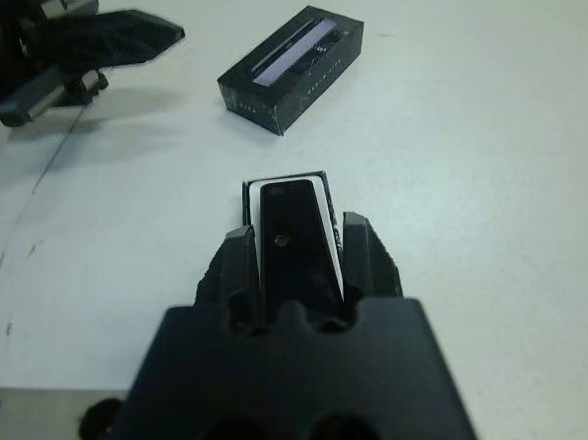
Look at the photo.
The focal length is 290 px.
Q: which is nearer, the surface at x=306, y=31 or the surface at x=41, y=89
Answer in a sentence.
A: The nearer to the camera, of the surface at x=306, y=31 and the surface at x=41, y=89, is the surface at x=41, y=89.
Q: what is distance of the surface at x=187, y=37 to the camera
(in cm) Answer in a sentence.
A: Measured from the camera, the surface at x=187, y=37 is 29 centimeters away.
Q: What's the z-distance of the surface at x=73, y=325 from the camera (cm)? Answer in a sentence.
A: The camera is separated from the surface at x=73, y=325 by 16 centimeters.
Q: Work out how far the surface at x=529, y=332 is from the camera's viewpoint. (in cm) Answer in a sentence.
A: Measured from the camera, the surface at x=529, y=332 is 14 centimeters away.
